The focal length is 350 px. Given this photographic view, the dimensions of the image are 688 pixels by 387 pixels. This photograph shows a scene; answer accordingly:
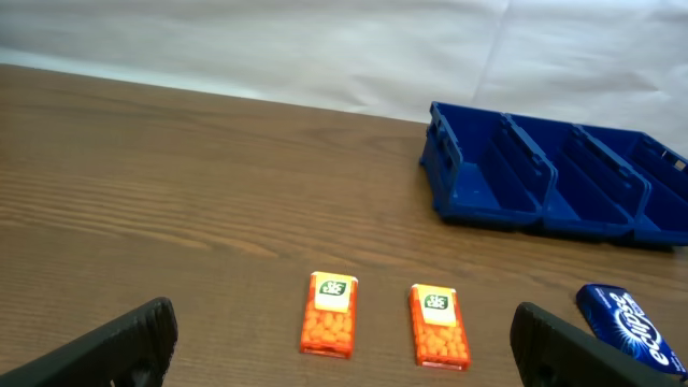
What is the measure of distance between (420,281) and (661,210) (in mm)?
332

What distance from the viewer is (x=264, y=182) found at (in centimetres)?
39.6

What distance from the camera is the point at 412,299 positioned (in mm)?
279

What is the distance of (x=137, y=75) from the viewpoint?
565 millimetres

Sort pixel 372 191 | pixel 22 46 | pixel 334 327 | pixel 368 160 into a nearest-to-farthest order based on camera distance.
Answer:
pixel 334 327 < pixel 372 191 < pixel 368 160 < pixel 22 46

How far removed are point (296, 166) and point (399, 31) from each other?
0.830ft

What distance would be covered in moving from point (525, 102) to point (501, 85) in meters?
0.051

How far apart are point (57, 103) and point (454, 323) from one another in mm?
571

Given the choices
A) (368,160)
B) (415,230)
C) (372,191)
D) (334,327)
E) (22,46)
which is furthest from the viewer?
(22,46)

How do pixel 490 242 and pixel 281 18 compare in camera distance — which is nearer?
pixel 490 242

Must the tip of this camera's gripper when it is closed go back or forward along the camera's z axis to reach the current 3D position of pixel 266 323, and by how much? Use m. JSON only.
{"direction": "forward", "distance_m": 0.158}

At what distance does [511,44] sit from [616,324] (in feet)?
1.304

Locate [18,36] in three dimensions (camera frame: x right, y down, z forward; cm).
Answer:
(-49.3, -24.6, 53.8)

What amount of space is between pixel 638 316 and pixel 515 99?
0.372 metres

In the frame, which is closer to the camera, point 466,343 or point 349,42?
point 466,343

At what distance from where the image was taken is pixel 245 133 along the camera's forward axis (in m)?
0.484

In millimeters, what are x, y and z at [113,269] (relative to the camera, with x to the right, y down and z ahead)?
(-177, 59, 274)

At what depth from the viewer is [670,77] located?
523 millimetres

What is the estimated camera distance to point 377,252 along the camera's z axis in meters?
0.329

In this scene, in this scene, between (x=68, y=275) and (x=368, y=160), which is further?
(x=368, y=160)

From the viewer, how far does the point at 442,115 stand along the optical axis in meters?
0.402

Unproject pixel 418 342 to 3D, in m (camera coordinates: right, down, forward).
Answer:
(0.059, 0.106, 0.250)

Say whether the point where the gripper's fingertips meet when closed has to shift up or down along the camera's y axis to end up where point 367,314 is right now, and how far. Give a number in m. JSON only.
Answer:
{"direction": "down", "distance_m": 0.058}

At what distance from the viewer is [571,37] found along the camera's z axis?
494 millimetres

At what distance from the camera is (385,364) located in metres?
0.241

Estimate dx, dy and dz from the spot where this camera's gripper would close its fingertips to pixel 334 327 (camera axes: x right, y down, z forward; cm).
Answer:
(-0.1, 5.9, 15.3)

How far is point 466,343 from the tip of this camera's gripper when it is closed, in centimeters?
19.5
